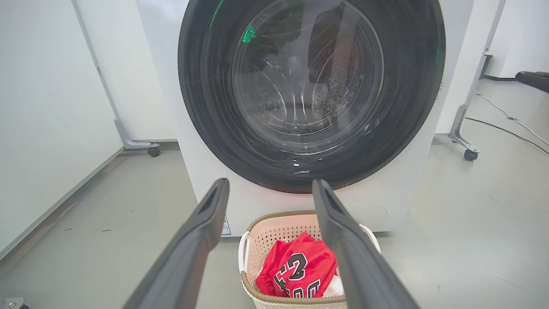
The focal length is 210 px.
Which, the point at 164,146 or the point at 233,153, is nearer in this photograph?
the point at 233,153

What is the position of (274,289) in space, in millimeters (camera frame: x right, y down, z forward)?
(-1, 265, 438)

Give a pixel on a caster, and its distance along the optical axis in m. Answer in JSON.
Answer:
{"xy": [154, 151], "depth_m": 1.110}

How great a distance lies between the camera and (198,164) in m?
0.557

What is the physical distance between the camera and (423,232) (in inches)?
26.28

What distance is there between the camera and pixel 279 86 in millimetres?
456

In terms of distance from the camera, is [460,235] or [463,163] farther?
[463,163]

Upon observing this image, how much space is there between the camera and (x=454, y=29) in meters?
0.359

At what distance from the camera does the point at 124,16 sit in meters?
0.862

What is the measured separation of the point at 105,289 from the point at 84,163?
0.677m

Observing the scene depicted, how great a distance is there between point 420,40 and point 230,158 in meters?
0.424

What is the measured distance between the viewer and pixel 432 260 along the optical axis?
0.588 m

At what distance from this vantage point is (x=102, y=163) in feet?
3.364

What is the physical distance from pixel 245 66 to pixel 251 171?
0.747 ft

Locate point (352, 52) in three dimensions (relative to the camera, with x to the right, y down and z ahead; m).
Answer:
(0.151, -0.219, 0.403)

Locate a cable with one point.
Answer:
(517, 121)

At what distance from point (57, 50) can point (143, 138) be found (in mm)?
515

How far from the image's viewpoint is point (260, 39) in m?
0.403
